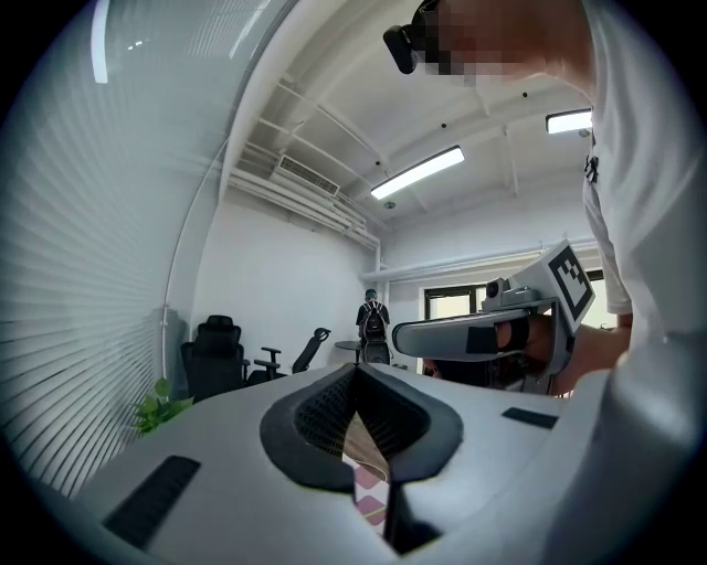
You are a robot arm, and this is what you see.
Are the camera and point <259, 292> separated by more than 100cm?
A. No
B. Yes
B.
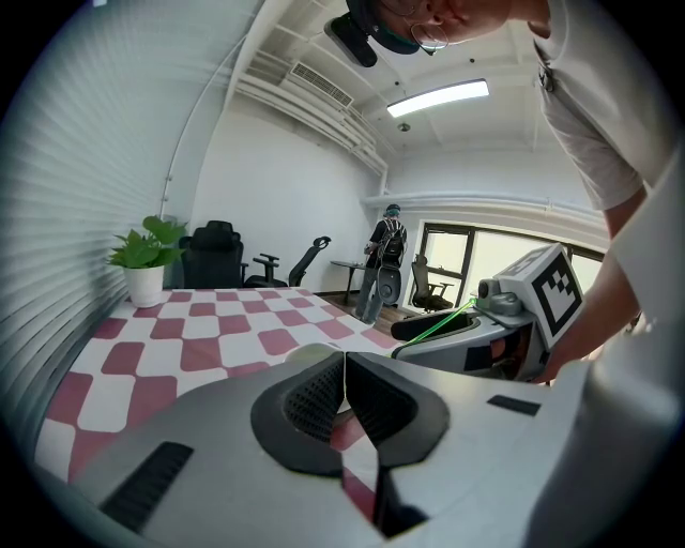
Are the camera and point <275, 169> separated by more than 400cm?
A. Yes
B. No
B.
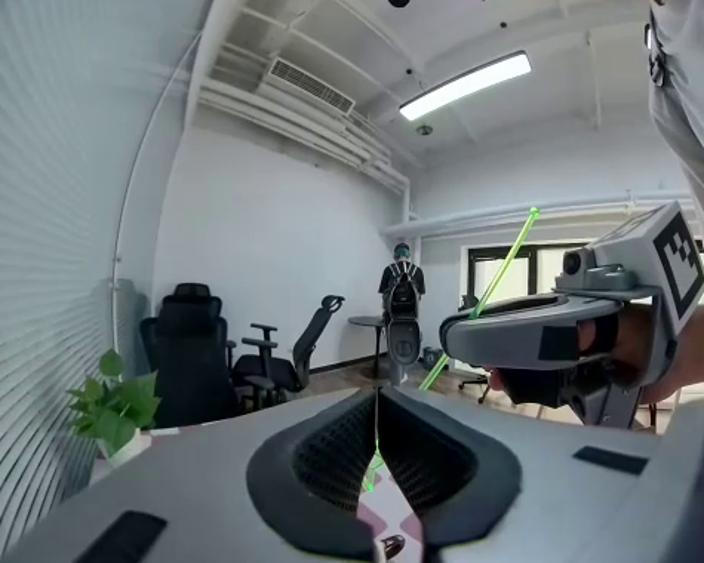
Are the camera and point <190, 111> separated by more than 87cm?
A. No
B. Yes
B.
